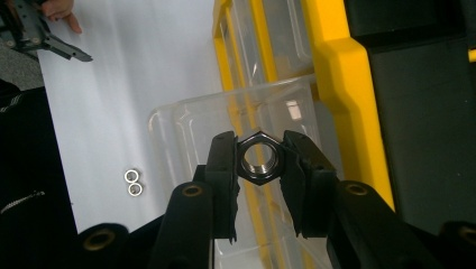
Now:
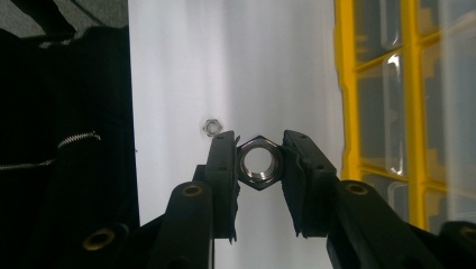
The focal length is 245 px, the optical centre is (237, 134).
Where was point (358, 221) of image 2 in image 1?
on the gripper
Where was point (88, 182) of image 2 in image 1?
[34, 236]
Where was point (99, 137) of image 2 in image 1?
[42, 192]
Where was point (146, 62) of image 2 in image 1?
[69, 131]
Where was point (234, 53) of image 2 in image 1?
[142, 112]
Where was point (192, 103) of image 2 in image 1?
[113, 158]
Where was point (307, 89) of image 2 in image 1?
[207, 131]
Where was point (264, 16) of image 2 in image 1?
[163, 78]
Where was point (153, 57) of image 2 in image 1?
[74, 126]
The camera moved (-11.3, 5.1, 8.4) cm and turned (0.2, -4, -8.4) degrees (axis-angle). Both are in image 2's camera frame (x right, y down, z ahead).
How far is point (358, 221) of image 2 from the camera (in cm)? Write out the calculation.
Same point in image 1: it moves with the camera, so can't triangulate
Estimated depth ≈ 5.8 cm
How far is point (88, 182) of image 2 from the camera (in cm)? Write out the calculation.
Same point in image 1: (34, 236)
Lens distortion: small
Without the rotation = (34, 236) rotated by (-0.2, 4, 8.4) degrees = (49, 204)
Disparity in x = 49 - 88 = -39 px
Pixels from centre = 49 - 237 = -188 px
Depth = (focal length × move right - pixels from centre × move ahead) / disparity = (245 × (-11.3) - (-188) × 8.4) / (-39) = (-2768.5 - (-1579.2)) / (-39) = -1189.3 / (-39) = 30.5 cm
